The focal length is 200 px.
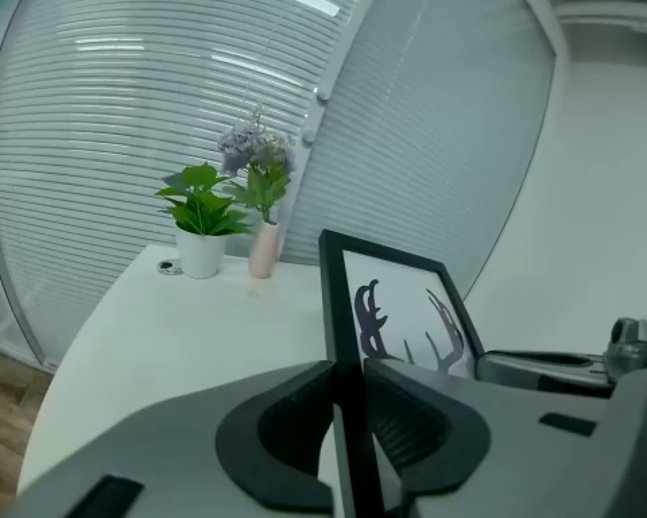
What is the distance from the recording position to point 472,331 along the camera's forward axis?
13.9 centimetres

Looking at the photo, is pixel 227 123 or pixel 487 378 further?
pixel 227 123

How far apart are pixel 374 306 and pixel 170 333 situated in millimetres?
279

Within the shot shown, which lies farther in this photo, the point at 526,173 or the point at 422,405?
the point at 526,173

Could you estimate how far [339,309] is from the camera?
123mm

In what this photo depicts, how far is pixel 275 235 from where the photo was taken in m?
0.414

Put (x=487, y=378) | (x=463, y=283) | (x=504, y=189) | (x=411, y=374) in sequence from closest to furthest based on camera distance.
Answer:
(x=411, y=374) < (x=487, y=378) < (x=504, y=189) < (x=463, y=283)

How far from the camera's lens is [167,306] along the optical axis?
282 mm

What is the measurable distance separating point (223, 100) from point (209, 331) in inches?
18.31

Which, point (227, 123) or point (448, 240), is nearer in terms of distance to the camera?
point (227, 123)

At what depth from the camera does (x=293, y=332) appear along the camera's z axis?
1.058ft

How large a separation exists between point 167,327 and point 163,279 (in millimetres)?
126

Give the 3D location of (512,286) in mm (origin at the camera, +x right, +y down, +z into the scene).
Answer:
(992, 139, 798)

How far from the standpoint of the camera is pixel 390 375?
0.253 ft

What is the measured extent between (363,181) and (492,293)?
3.198ft

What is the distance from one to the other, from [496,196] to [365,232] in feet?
2.343

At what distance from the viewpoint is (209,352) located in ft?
0.785

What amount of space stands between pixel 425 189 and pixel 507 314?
0.859 metres

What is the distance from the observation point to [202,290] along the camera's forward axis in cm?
34.7

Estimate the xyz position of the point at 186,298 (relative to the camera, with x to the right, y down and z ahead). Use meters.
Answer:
(-0.233, 0.065, 0.314)

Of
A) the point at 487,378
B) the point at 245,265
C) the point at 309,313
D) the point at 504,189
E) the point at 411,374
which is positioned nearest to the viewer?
the point at 411,374

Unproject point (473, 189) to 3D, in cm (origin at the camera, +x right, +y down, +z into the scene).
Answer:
(60.3, -29.3, 67.5)

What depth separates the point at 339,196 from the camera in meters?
0.545
